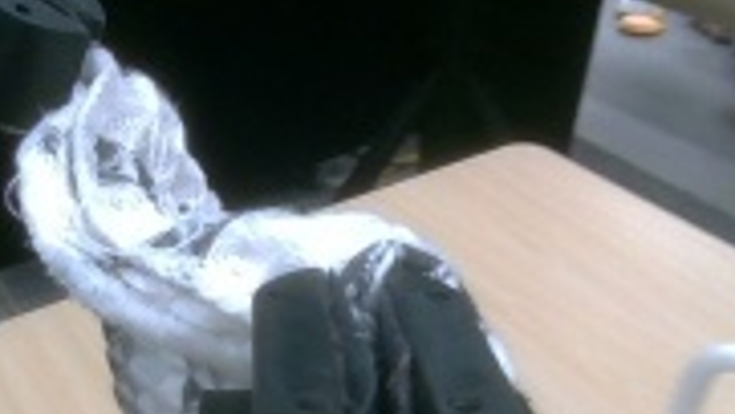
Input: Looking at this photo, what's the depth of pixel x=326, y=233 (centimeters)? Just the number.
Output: 12.3
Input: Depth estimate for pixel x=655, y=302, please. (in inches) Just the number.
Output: 22.5
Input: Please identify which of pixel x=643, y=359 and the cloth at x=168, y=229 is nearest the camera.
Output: cloth at x=168, y=229
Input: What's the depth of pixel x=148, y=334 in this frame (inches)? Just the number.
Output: 4.1
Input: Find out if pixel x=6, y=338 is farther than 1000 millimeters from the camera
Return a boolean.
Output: false
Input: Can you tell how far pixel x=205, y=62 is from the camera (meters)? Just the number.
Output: 1.385
